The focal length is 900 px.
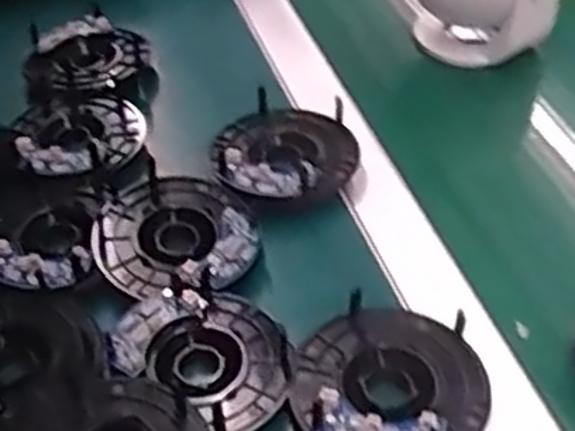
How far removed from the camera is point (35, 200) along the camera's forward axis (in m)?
0.600

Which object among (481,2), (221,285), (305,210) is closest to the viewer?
(221,285)

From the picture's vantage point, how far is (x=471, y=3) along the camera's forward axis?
676 mm

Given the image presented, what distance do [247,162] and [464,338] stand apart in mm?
200

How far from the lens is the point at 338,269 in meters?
0.588

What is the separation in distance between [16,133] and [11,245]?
0.351ft

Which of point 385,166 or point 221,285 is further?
point 385,166

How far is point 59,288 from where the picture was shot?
21.21 inches

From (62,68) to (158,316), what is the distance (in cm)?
28.3

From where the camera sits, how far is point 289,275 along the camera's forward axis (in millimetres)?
576

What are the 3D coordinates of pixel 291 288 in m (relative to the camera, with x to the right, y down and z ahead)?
(0.002, 0.046, 0.573)

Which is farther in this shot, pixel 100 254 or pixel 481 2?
pixel 481 2

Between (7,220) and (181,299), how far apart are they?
152 millimetres

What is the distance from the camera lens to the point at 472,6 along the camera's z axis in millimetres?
679

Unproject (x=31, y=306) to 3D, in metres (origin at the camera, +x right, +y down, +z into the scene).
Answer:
(-0.154, 0.055, 0.530)

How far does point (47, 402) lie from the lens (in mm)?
482

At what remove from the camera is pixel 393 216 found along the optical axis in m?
0.606

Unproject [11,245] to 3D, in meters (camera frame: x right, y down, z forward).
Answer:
(-0.176, 0.019, 0.563)

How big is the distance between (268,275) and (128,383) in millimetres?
124

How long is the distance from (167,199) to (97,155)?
0.069 meters

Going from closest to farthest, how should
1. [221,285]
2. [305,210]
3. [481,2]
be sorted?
[221,285]
[305,210]
[481,2]

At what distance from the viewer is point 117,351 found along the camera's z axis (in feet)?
1.609
